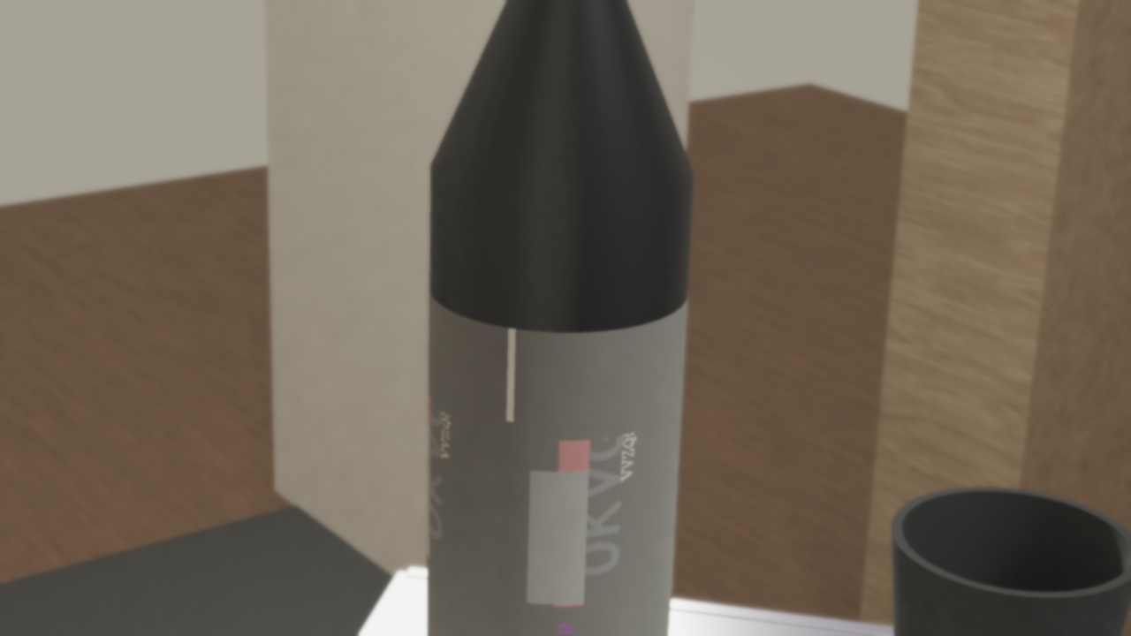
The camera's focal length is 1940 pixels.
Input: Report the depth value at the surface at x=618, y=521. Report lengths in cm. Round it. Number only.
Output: 56
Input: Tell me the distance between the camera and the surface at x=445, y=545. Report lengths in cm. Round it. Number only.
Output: 57
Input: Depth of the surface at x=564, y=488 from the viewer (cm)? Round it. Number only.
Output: 55
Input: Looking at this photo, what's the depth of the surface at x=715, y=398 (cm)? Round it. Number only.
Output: 406
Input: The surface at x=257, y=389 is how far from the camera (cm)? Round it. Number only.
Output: 403
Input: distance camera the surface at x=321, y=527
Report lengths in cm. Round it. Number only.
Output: 155
